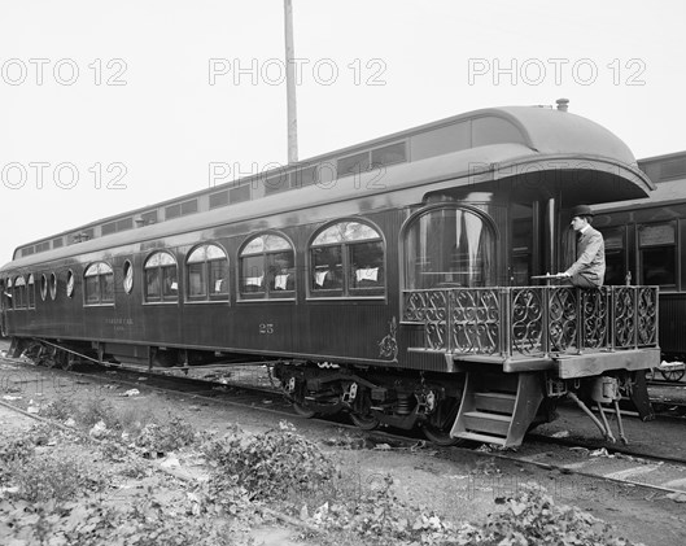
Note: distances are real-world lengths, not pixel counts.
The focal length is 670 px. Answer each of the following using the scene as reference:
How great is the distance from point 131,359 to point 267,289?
6.07m

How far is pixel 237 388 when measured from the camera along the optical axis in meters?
13.7

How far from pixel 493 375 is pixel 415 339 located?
94 cm

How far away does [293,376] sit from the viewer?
32.9ft

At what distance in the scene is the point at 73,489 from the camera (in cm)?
549

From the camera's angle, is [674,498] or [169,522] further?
[674,498]

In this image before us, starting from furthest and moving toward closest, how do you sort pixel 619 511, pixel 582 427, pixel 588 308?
pixel 582 427
pixel 588 308
pixel 619 511

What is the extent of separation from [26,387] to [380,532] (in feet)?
40.3

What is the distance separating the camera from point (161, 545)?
4316 millimetres

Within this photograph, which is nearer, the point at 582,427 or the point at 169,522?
the point at 169,522

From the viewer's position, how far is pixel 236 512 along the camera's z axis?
5.26m

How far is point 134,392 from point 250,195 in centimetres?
515

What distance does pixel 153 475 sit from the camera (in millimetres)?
6496

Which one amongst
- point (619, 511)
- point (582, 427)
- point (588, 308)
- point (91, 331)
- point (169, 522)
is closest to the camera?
point (169, 522)

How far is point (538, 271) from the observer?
790cm

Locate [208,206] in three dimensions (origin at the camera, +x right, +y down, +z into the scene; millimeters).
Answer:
(-2499, -1226, 12392)

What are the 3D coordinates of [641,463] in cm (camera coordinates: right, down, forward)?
(315, 201, 716)

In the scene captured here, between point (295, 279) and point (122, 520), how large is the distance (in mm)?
4957

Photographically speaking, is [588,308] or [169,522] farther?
[588,308]

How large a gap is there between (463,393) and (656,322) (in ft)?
8.71

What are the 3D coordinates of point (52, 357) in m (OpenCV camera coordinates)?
(-8.33, 2.42, 19.21)

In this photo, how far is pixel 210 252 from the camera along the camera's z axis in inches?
442

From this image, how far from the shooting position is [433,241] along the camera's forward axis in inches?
294
